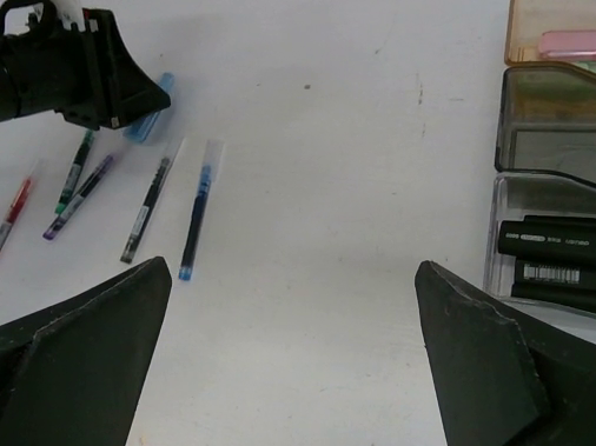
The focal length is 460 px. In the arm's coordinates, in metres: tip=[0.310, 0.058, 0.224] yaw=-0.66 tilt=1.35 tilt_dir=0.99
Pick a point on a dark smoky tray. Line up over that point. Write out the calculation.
Dark smoky tray: at (594, 147)
Where the gripper would land: (402, 362)
Error right in the picture ≈ 0.154 m
Error up in the picture ≈ 0.142 m
Picture right, in the arm's axes = (cos(yaw), sin(yaw)) = (cos(-0.66), sin(-0.66)) = (0.790, -0.613)
Picture up, in the arm's axes = (-sin(yaw), cos(yaw)) = (0.613, 0.790)
Move = error right × picture right + error up × picture up = 0.154 × (0.790, -0.613) + 0.142 × (0.613, 0.790) = (0.209, 0.018) m
Target = tip + move = (0.310, 0.058) + (0.209, 0.018) = (0.519, 0.076) m
Length of the move = √(0.209² + 0.018²) = 0.210 m
Lined up already (within 0.02 m)? 0.210 ≥ 0.02, so no
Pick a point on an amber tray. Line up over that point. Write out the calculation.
Amber tray: at (523, 18)
Where the gripper would land: (402, 362)
Error right in the picture ≈ 0.122 m
Error up in the picture ≈ 0.244 m
Picture right, in the arm's axes = (cos(yaw), sin(yaw)) = (cos(-0.66), sin(-0.66)) = (0.790, -0.613)
Picture up, in the arm's axes = (-sin(yaw), cos(yaw)) = (0.613, 0.790)
Move = error right × picture right + error up × picture up = 0.122 × (0.790, -0.613) + 0.244 × (0.613, 0.790) = (0.246, 0.118) m
Target = tip + move = (0.310, 0.058) + (0.246, 0.118) = (0.556, 0.176) m
Length of the move = √(0.246² + 0.118²) = 0.273 m
Lined up already (within 0.02 m)? 0.273 ≥ 0.02, so no
